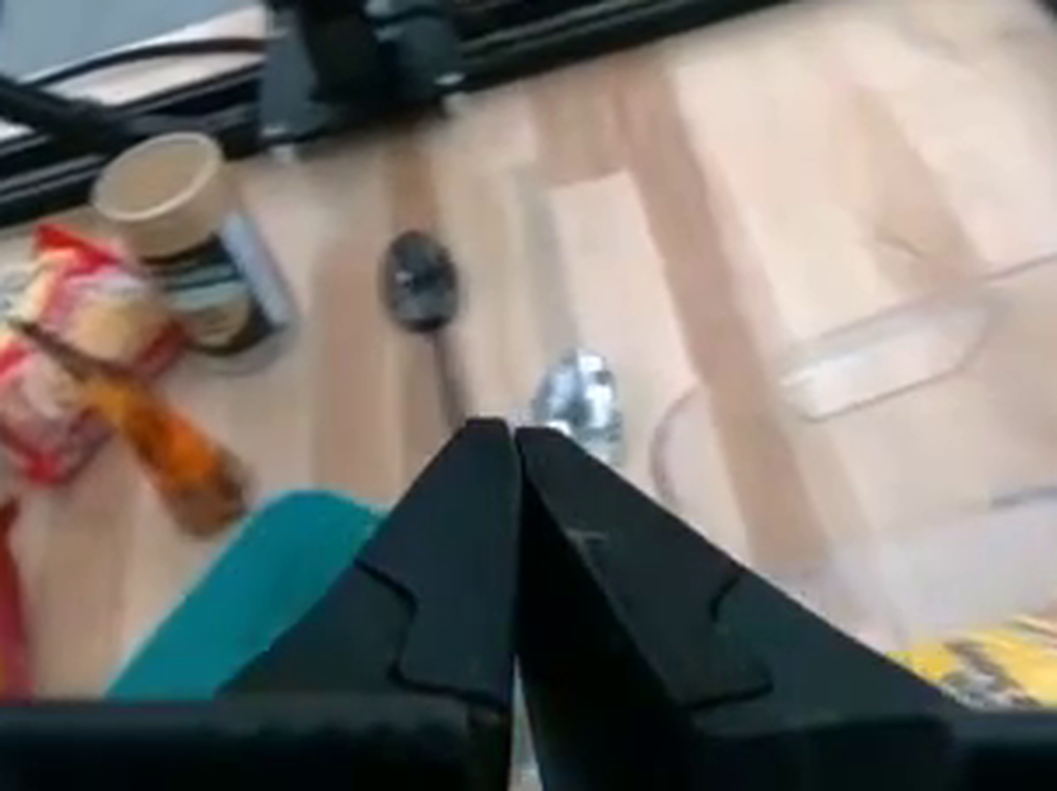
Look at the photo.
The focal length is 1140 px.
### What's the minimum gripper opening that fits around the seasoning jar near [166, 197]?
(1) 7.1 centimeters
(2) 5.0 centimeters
2

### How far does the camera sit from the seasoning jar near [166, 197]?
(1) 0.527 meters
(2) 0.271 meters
1

